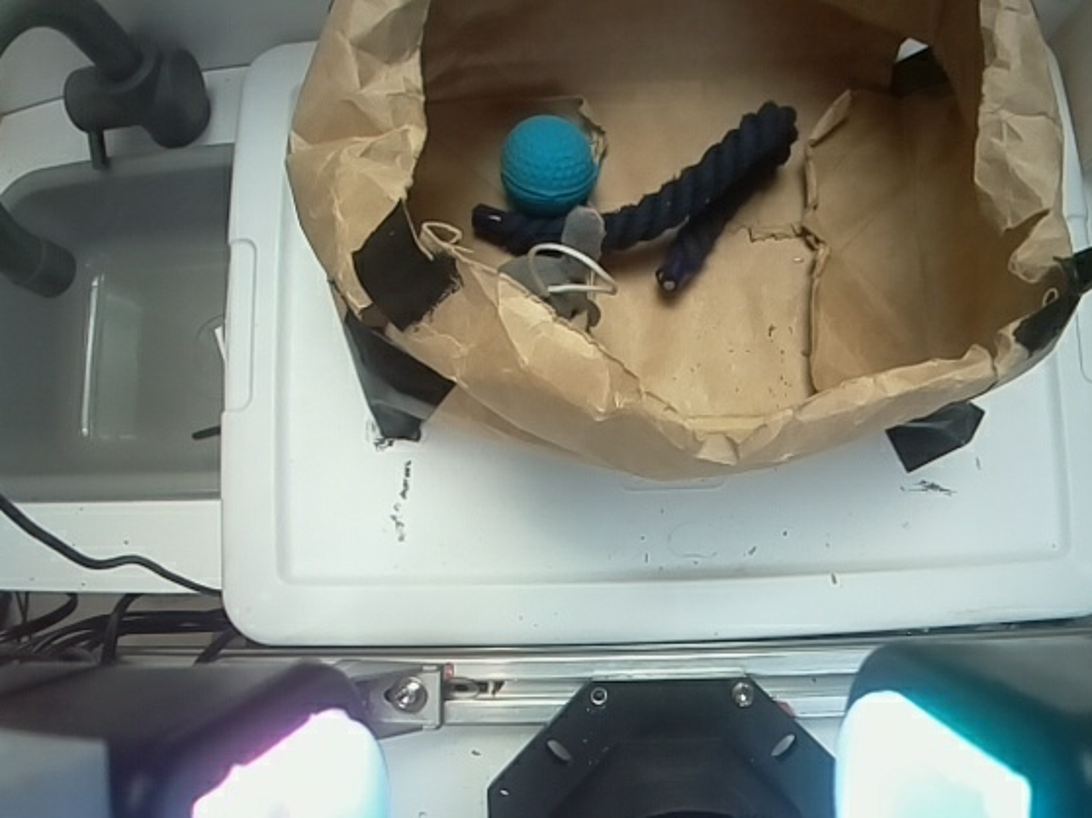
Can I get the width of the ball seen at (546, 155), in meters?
About 0.041 m.
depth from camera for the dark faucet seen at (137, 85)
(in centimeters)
About 28.5 cm.
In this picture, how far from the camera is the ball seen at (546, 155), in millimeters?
About 266 mm.
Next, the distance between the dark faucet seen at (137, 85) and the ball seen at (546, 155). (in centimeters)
About 20.7 cm.
